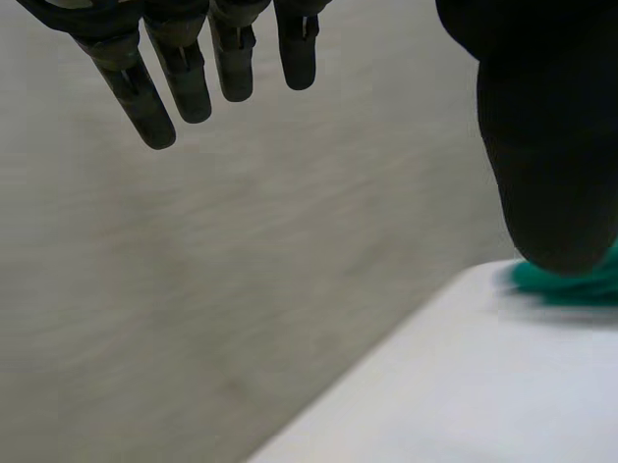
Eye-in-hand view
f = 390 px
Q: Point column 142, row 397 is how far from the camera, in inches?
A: Roughly 21.0in
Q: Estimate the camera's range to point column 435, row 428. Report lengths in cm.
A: Roughly 45.3cm
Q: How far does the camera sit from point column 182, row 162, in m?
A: Roughly 0.620m
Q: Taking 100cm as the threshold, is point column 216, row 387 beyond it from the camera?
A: No
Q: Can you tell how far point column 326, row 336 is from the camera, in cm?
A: Roughly 70.2cm
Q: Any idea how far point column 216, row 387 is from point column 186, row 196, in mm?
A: Roughly 302mm
